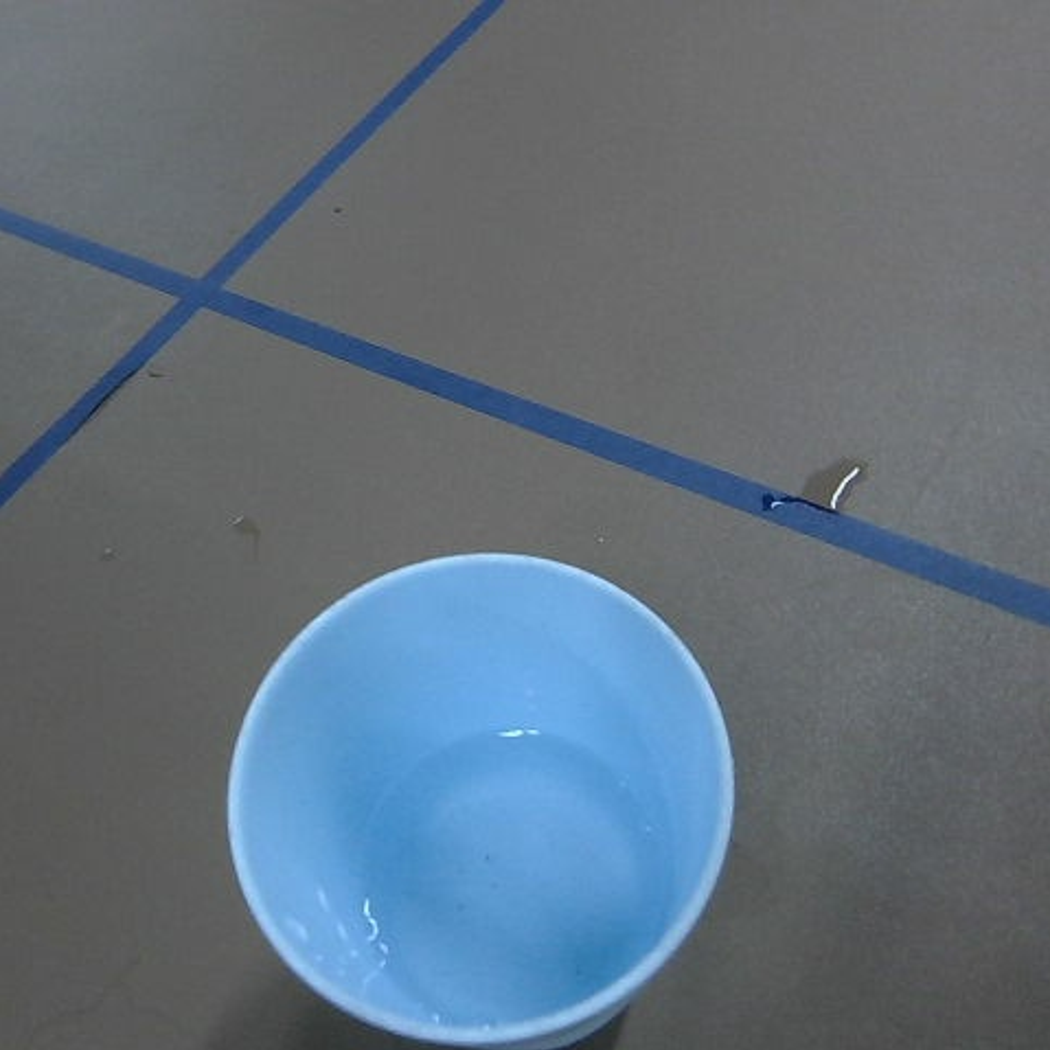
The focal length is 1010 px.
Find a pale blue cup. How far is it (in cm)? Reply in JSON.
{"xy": [478, 779], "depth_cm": 22.5}
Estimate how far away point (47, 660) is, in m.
0.28
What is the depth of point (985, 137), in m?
0.34
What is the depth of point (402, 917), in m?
0.21
